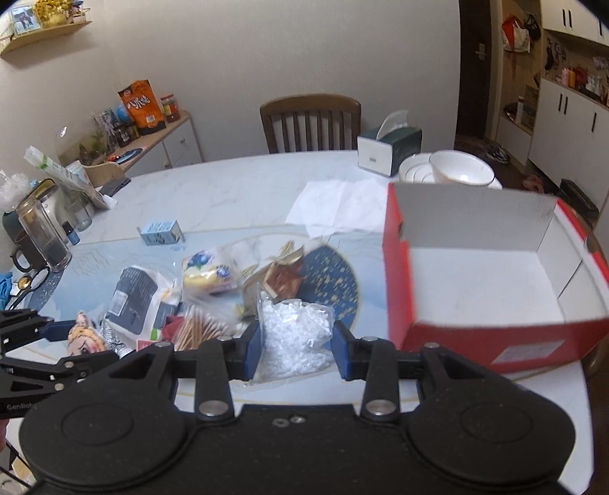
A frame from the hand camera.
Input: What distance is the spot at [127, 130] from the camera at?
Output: 100.1 centimetres
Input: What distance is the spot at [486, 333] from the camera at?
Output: 17.7 centimetres
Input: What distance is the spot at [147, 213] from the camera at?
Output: 57.2 centimetres
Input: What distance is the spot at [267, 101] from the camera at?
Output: 113.9 centimetres
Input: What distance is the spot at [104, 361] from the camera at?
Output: 17.5 centimetres
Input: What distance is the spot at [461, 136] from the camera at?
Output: 247.9 centimetres
